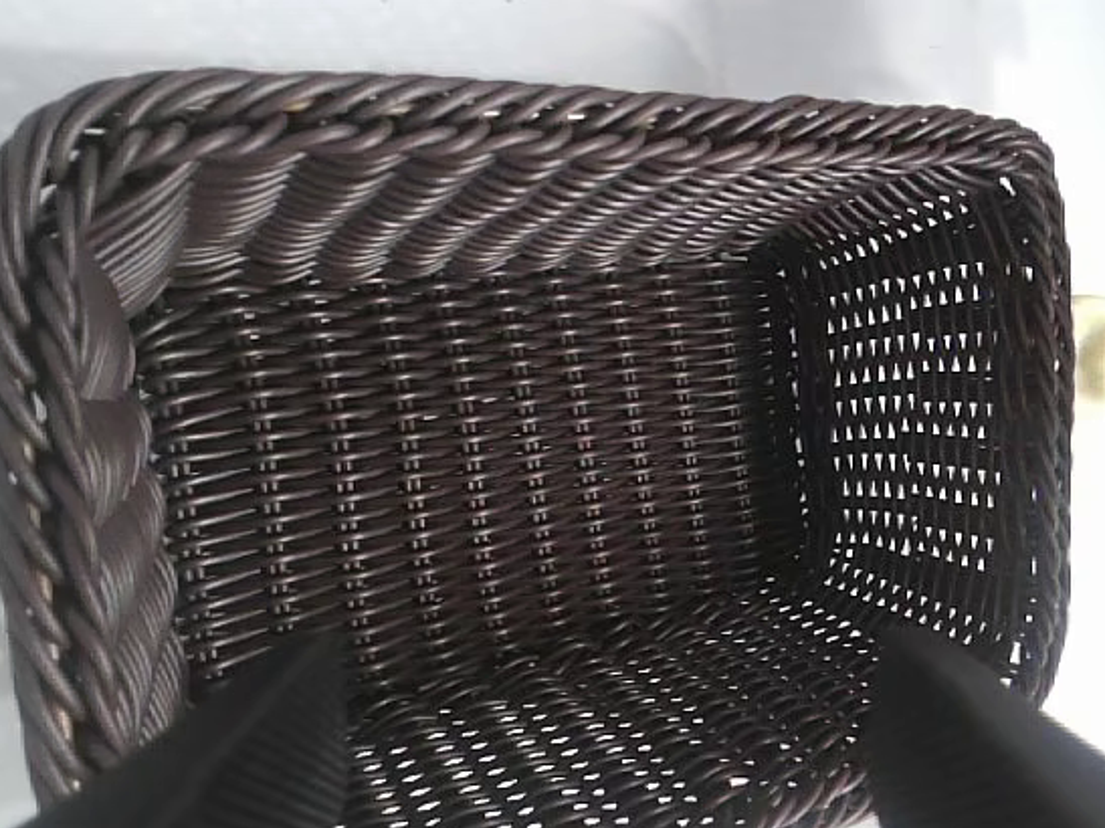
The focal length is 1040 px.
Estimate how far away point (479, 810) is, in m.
0.250
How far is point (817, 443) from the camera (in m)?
0.362
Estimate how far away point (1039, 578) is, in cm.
31.5
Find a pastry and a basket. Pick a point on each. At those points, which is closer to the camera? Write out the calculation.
Pastry: pixel (1103, 348), depth ≈ 46.1 cm
Basket: pixel (81, 425), depth ≈ 16.1 cm
Depths: 16.1 < 46.1
Closer: basket
